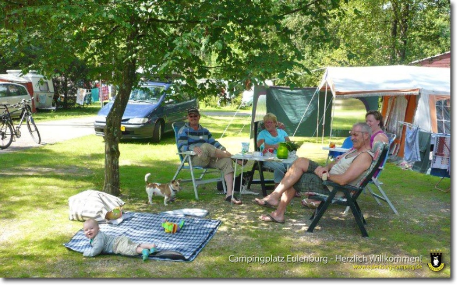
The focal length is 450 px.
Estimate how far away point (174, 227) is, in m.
4.824
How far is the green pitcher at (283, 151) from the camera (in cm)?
575.8
